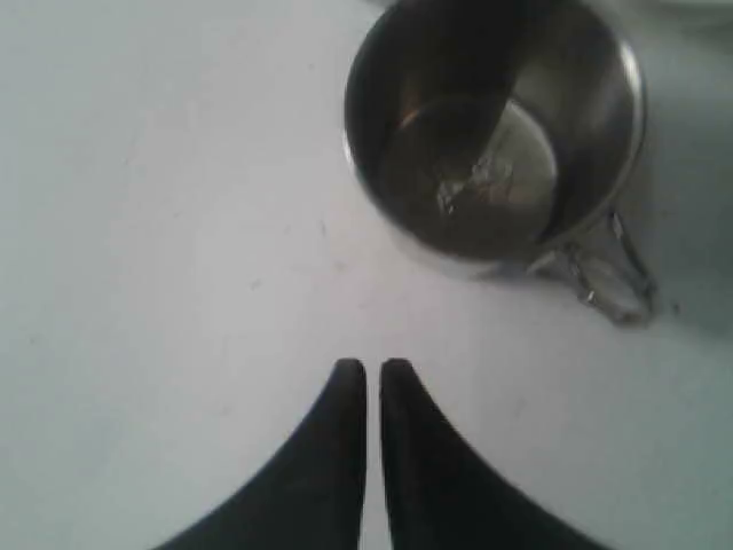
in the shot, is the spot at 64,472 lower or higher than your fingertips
lower
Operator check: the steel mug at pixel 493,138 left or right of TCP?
right
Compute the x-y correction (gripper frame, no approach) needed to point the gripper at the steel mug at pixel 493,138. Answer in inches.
right 2.1 and up 1.3
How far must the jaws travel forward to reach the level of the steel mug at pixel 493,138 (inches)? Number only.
5.4
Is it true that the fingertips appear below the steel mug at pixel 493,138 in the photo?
yes
